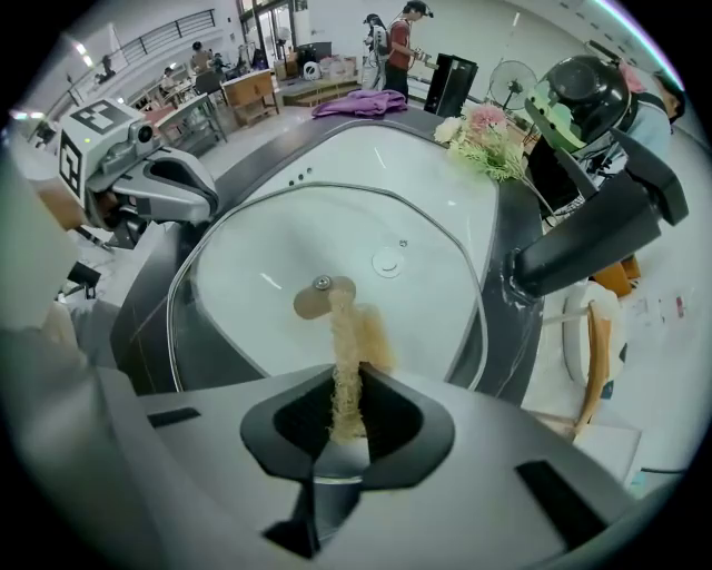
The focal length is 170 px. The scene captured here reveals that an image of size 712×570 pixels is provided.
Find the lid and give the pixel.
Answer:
(423,291)

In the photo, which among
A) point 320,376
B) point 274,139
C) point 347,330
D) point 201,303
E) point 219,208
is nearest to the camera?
point 320,376

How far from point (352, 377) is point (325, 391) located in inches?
0.69

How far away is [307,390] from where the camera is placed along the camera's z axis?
0.07 meters

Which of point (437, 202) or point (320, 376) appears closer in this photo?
point (320, 376)

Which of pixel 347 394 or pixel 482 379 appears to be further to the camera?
pixel 482 379

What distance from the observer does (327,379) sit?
82mm

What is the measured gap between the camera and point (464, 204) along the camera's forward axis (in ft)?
0.67

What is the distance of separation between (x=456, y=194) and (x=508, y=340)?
0.673ft

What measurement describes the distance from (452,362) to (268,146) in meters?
0.39

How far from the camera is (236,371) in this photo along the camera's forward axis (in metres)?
0.12

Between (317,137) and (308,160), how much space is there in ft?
0.15

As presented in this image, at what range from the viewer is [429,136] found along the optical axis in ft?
0.83

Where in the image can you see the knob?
[323,282]

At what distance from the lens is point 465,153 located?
0.705 ft

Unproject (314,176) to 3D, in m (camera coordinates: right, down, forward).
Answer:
(-0.072, -0.179, 0.254)

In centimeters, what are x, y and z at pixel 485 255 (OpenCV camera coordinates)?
(15.2, -3.1, 16.9)

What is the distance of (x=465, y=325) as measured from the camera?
0.14m

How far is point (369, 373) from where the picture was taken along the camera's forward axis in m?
0.09
